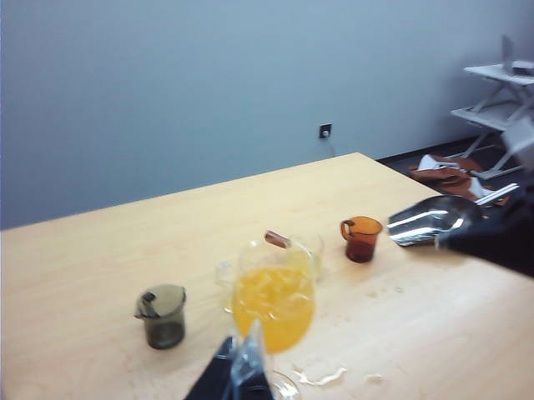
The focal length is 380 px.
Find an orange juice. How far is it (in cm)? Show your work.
Pixel: (275, 295)
Edges: (273, 266), (273, 352)
Apparent size = 352 - 266 = 86 px
True size ≈ 7.4 cm
Depth = focal length × true size / apparent size = 380 × 7.4 / 86 = 32.7 cm
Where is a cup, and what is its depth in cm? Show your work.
Pixel: (360, 231)
Edges: (350, 259), (364, 217)
Apparent size = √((364 - 350)² + (259 - 217)²) = 44 px
True size ≈ 7.7 cm
Depth = focal length × true size / apparent size = 380 × 7.7 / 44 = 66.5 cm
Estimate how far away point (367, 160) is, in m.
1.037
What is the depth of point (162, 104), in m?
1.821
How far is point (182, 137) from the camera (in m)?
1.951
